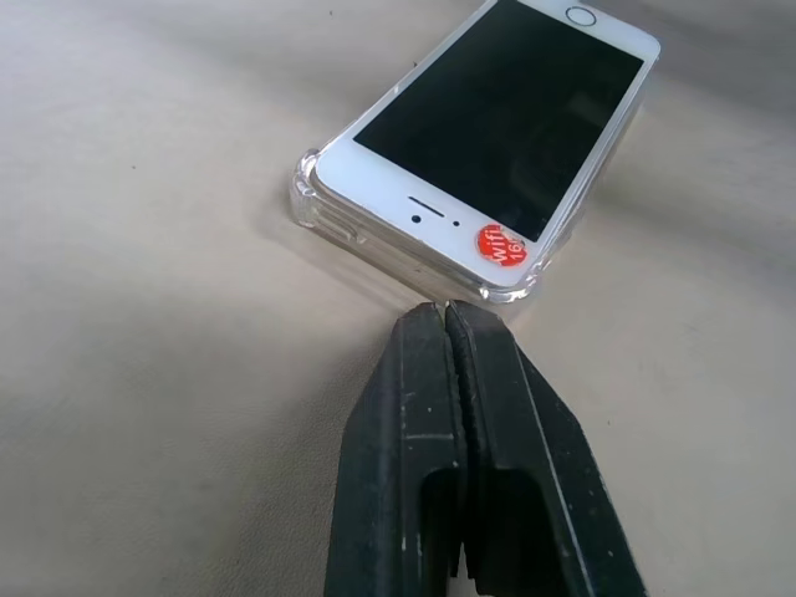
The 3D distance between the white smartphone @ x=474, y=158 and the red sticker @ x=501, y=248 comes to 3 cm.
The width across the red sticker works out to 1 cm.
